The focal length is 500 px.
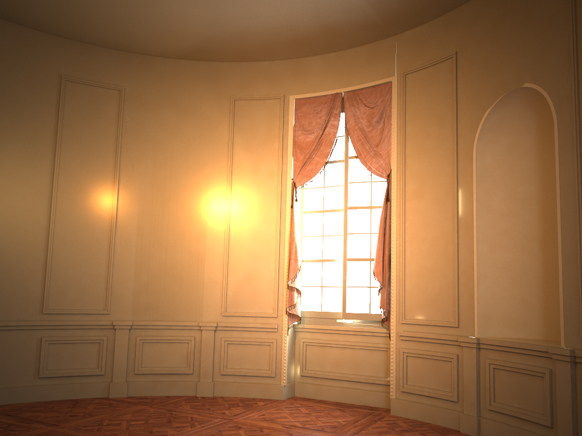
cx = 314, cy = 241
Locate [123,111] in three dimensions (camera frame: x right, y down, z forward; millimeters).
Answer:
(-2390, -1623, 6299)

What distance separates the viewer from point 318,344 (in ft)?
20.2

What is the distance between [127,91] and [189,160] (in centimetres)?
115

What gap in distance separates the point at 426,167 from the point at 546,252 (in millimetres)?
1483

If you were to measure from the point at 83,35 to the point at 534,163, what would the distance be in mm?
5278

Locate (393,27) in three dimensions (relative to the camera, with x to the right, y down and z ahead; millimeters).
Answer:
(892, -2407, 5669)

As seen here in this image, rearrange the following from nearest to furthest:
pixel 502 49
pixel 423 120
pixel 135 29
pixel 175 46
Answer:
pixel 502 49, pixel 423 120, pixel 135 29, pixel 175 46

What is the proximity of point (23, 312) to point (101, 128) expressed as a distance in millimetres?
2338

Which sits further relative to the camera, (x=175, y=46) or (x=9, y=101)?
(x=175, y=46)

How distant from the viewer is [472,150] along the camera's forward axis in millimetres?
4944

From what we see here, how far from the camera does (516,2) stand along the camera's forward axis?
4606 millimetres

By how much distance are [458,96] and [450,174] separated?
799mm

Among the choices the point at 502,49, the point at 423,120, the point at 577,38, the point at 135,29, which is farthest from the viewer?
the point at 135,29

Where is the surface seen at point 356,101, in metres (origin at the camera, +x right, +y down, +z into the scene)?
(0.51, -1.68, 6.05)

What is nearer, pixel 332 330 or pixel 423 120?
pixel 423 120

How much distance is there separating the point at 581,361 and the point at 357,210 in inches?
119

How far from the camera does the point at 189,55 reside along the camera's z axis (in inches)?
254

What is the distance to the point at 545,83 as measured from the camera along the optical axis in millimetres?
4228

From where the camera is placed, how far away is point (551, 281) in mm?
4593

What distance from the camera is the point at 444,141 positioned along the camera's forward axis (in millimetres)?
5238

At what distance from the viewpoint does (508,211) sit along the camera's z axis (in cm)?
490

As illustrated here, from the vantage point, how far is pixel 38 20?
18.6ft
